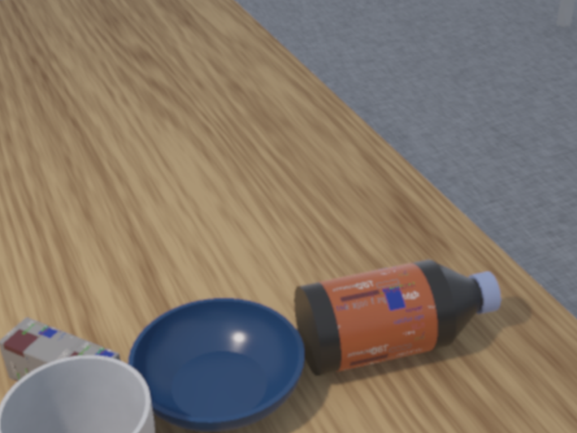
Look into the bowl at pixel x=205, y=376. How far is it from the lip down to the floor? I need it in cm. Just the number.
2.9
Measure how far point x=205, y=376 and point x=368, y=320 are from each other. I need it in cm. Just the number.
12.7
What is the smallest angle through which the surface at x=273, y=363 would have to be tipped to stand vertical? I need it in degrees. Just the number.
56
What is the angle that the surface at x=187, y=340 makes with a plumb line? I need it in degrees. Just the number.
51
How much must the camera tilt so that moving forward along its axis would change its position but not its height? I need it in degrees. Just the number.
35
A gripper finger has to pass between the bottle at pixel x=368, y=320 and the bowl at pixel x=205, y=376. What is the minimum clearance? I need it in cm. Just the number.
0.7
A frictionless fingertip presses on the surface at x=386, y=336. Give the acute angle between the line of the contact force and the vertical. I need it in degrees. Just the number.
74
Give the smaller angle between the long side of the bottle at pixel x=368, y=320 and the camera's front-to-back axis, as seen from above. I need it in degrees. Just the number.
75
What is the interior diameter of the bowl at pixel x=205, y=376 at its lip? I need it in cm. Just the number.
11.6
